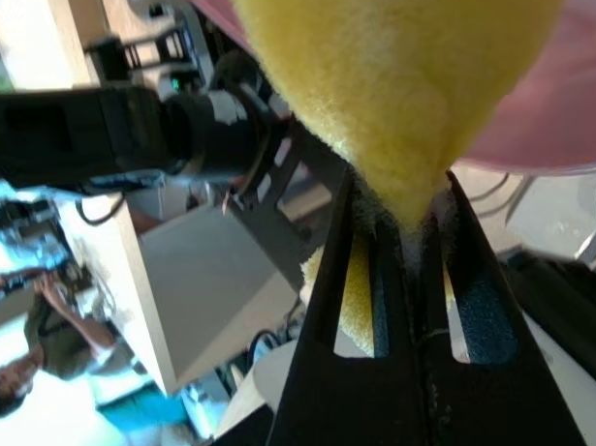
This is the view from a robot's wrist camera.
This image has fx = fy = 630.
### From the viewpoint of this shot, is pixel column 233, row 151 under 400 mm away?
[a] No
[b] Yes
a

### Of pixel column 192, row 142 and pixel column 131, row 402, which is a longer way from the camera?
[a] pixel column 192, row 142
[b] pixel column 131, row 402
b

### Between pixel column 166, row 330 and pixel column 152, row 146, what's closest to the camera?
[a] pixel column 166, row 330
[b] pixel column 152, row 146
b

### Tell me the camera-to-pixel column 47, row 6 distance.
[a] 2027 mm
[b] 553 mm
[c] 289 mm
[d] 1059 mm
d

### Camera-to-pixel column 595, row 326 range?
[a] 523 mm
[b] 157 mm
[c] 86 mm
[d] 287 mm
a

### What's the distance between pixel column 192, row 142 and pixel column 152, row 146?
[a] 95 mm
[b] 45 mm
b

